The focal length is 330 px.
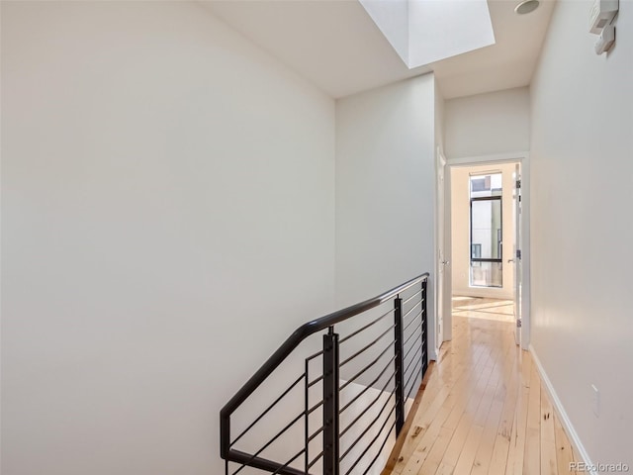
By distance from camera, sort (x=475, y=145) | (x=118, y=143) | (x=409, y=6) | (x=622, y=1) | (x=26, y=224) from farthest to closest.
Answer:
(x=475, y=145)
(x=409, y=6)
(x=118, y=143)
(x=26, y=224)
(x=622, y=1)

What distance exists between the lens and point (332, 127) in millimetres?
3902

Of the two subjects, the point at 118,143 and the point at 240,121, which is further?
the point at 240,121

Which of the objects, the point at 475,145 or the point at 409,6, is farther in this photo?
the point at 475,145

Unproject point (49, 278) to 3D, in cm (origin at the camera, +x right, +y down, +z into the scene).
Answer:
(-130, 20, 161)

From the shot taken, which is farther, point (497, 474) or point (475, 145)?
point (475, 145)

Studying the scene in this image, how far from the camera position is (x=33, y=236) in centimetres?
156

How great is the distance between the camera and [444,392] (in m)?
2.67

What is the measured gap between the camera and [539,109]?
3.05 m

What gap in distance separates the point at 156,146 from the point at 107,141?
11.4 inches

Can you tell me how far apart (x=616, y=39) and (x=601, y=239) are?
0.86m

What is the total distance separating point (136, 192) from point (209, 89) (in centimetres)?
97

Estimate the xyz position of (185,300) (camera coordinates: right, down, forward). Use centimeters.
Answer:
(-88, 42, 223)

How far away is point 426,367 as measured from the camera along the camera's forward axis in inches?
124

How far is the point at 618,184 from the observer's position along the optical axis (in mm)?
1377

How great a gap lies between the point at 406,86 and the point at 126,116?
8.90 ft

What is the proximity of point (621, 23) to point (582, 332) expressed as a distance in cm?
148

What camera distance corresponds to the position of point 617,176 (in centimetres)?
139

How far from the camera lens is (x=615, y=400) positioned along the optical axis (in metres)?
1.38

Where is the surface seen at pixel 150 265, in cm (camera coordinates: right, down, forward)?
(-102, 17, 203)

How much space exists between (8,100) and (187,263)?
1.21m

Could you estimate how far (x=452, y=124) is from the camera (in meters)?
4.07

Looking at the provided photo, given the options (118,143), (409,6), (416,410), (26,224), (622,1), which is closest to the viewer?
(622,1)
